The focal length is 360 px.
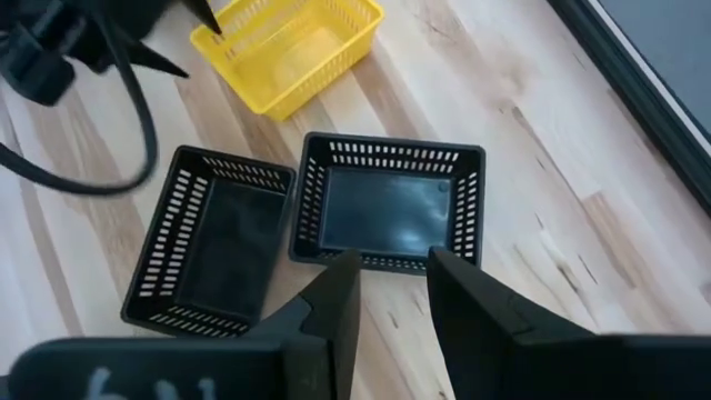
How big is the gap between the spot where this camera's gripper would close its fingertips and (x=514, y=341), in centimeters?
5.4

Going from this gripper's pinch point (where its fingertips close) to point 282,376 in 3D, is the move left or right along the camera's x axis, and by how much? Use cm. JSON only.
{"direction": "left", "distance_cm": 1.8}

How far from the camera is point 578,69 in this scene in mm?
373

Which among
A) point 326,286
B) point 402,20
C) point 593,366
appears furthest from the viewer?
point 402,20

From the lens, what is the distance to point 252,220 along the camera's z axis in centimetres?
35.6

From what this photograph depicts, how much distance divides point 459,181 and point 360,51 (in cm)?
16.2

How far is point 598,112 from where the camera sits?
0.362 metres

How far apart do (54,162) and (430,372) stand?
439mm

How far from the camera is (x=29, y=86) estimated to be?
21.5 cm

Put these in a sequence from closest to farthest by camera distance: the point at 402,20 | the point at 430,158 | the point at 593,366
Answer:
the point at 593,366 < the point at 430,158 < the point at 402,20

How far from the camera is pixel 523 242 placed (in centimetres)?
34.1

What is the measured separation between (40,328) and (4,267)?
0.076m

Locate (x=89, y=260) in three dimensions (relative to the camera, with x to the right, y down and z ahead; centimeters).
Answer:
(-26.8, 5.9, 35.7)

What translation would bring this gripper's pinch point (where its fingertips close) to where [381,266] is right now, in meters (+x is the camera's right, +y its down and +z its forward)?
(0.010, 0.035, 0.192)

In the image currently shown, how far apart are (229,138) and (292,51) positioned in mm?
118

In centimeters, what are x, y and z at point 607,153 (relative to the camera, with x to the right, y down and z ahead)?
(24.7, -4.7, 35.3)

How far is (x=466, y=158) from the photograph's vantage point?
317 millimetres

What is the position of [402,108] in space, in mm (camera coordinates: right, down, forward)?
(48, -97, 374)

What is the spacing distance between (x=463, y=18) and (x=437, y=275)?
0.384m

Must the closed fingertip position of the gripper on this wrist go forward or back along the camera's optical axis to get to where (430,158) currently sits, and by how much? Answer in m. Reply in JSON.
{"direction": "forward", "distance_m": 0.219}

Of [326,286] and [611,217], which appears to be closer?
[326,286]

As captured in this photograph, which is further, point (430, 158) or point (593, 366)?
point (430, 158)

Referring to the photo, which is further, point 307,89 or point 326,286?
point 307,89

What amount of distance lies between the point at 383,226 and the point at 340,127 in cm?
11.2

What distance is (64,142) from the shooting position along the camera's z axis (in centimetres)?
38.5

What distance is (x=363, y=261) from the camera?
31.2 cm

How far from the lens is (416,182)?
0.357m
